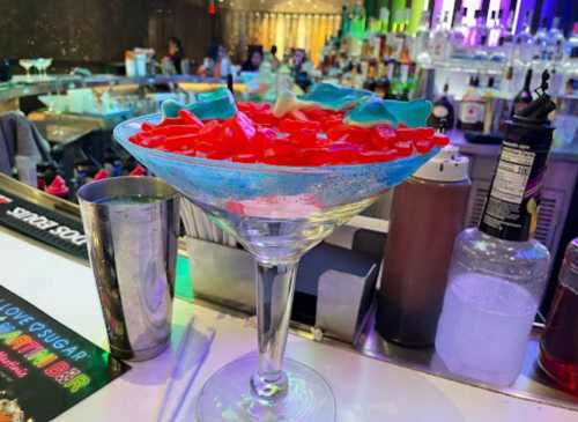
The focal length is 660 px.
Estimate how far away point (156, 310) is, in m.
0.66
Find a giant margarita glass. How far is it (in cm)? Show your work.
Position in the image: (276, 242)
Opposite edges: (253, 420), (295, 101)
Size in pixels = √((295 - 253)² + (420 - 101)²) = 322 px
Physical size ≈ 27.1 cm
Distance from the camera = focal length · physical size / size in pixels = 660 · 27.1 / 322 = 55.5 cm
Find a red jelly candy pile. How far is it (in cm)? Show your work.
Position in the image: (286, 139)
Opposite edges: (135, 134), (447, 141)
Size in pixels = √((447 - 135)² + (141 - 134)²) = 312 px
Physical size ≈ 24.9 cm
Distance from the camera = focal length · physical size / size in pixels = 660 · 24.9 / 312 = 52.7 cm
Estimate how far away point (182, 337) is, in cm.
70.7
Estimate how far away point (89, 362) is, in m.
0.65
